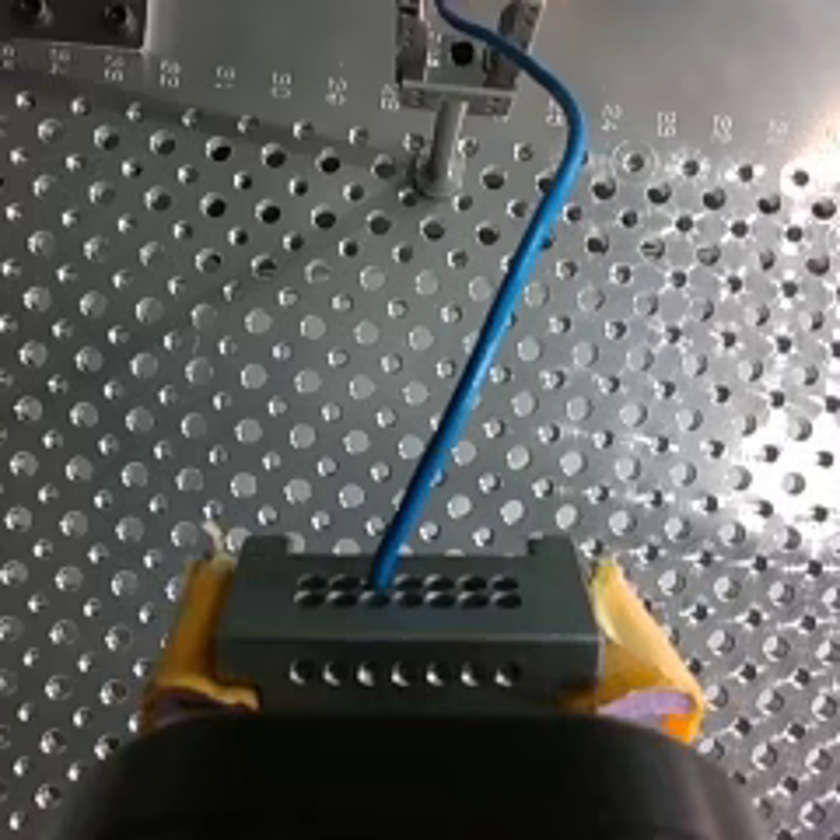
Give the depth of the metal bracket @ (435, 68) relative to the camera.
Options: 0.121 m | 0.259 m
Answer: 0.259 m
